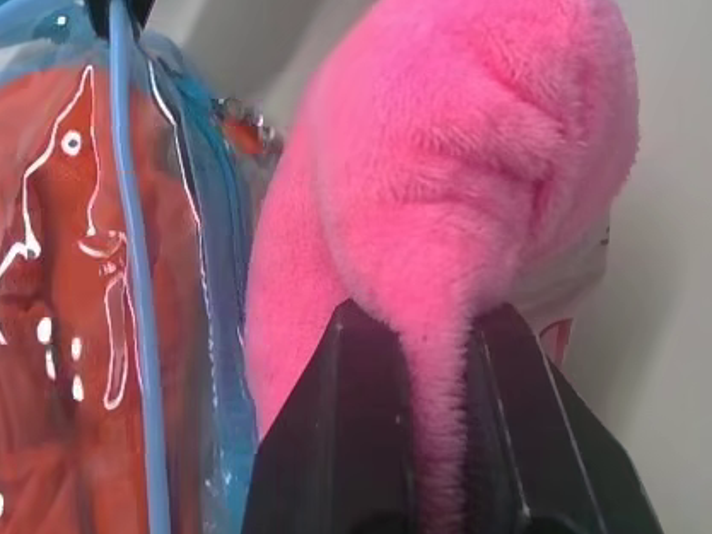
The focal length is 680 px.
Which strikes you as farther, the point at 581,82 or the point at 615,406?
the point at 615,406

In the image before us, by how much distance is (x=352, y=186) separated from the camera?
0.276 feet

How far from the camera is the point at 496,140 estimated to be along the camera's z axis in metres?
0.08

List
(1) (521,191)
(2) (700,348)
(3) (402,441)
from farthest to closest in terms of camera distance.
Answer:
(2) (700,348)
(1) (521,191)
(3) (402,441)

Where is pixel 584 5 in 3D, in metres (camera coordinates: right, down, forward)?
(0.029, -0.033, 0.084)

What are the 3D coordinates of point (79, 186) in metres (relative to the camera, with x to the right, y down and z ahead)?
(-0.058, -0.017, 0.143)

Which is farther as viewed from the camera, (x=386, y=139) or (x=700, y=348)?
(x=700, y=348)

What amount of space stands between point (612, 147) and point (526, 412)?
1.77 inches

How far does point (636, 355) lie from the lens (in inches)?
5.35

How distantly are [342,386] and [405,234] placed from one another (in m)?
0.02

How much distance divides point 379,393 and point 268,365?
0.04 meters

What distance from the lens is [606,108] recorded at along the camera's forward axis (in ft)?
0.29

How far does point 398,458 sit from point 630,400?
0.09 meters

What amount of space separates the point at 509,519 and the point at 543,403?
0.039 ft

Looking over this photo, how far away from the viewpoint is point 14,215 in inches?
5.66

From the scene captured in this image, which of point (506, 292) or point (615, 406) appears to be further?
point (615, 406)

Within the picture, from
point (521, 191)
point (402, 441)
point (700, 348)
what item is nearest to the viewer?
point (402, 441)

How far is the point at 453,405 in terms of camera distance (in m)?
0.07

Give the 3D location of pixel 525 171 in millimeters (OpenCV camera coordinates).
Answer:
(21, -12, 85)

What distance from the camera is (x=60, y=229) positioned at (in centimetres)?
14.1

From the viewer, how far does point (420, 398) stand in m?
0.07

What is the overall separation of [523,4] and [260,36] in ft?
0.43

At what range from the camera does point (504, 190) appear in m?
0.09
